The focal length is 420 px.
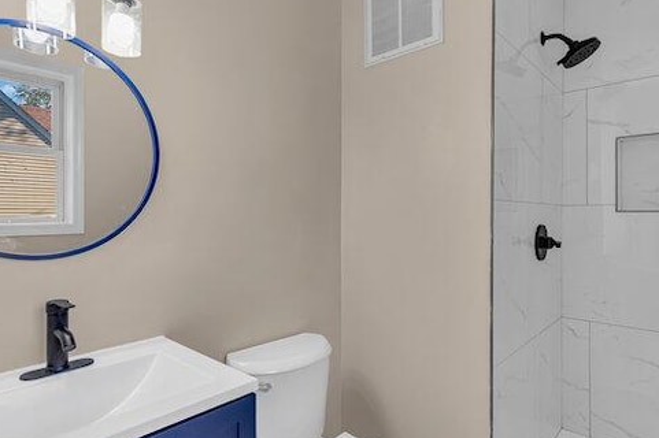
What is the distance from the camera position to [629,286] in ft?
6.88

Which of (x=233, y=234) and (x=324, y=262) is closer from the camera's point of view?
(x=233, y=234)

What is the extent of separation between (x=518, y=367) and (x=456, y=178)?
2.69 feet

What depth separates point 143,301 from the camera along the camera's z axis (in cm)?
129

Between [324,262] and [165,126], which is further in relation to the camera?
[324,262]

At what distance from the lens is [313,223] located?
1.86 meters

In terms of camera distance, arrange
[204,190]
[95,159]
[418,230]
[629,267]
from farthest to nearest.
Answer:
[629,267]
[418,230]
[204,190]
[95,159]

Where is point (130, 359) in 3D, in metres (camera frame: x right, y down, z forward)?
(-0.55, 0.39, 1.17)

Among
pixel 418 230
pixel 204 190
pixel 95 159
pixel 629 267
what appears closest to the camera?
pixel 95 159

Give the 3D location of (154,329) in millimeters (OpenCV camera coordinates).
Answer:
(-549, 344, 1320)

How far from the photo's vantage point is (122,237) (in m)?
1.25

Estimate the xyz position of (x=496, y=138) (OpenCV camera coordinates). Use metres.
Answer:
(0.60, -0.29, 1.52)

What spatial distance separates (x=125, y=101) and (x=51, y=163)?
273 millimetres

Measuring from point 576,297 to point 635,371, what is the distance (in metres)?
0.41

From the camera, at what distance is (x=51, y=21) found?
1020mm

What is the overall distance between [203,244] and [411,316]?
887 mm

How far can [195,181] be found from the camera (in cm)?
142

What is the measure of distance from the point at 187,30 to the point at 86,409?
3.83ft

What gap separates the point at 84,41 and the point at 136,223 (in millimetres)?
532

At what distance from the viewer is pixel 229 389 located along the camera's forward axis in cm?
98

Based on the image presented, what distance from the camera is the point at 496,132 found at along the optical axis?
1.52 m

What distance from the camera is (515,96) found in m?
1.69
